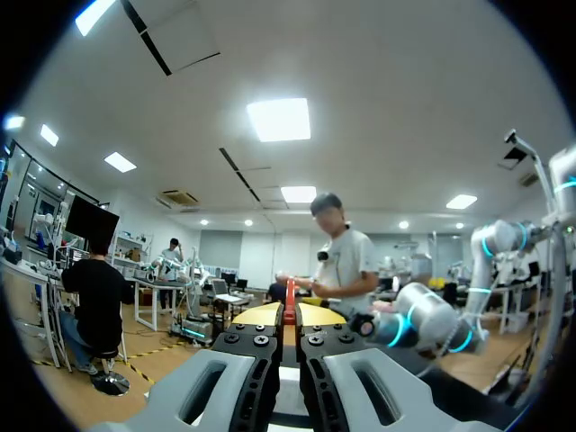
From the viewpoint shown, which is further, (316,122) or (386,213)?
(386,213)

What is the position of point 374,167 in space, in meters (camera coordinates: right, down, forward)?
(1.238, -0.821, 2.590)

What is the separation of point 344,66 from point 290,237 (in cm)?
439.0

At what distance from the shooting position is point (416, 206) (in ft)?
12.085

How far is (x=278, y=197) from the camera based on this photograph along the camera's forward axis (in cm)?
374.9

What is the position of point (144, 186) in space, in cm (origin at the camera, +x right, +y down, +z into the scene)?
(-320.2, -77.8, 317.2)

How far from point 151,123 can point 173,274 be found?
288.1cm

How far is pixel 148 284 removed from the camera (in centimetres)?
214.1

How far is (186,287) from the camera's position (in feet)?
7.995

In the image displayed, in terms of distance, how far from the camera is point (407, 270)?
2153 millimetres

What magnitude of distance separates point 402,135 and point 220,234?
16.195 ft

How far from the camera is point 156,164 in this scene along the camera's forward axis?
2478 mm

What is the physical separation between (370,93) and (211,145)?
78.12 inches

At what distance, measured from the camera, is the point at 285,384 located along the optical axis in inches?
11.38

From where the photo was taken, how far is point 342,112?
1688 mm

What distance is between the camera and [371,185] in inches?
122.24

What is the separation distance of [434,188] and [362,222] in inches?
79.05

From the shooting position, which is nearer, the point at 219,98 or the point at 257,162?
the point at 219,98

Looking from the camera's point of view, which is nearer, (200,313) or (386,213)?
(200,313)

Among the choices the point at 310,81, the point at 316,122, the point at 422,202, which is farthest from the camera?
the point at 422,202

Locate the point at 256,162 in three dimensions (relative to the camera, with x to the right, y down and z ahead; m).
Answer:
(-0.509, -0.869, 2.629)

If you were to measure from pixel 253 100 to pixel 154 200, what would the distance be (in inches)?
149.54

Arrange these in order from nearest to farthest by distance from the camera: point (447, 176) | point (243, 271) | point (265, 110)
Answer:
point (265, 110), point (447, 176), point (243, 271)
